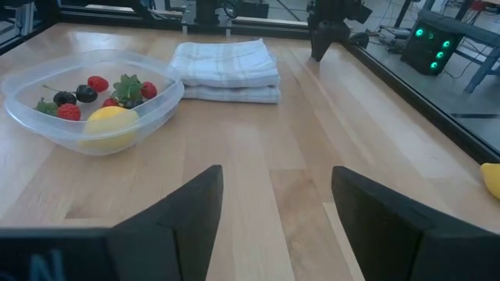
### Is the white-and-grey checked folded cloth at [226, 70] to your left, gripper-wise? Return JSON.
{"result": true}

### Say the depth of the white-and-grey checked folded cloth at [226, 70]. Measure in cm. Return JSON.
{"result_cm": 37.8}

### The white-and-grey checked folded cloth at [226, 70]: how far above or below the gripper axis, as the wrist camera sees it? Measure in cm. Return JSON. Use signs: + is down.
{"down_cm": -1.9}

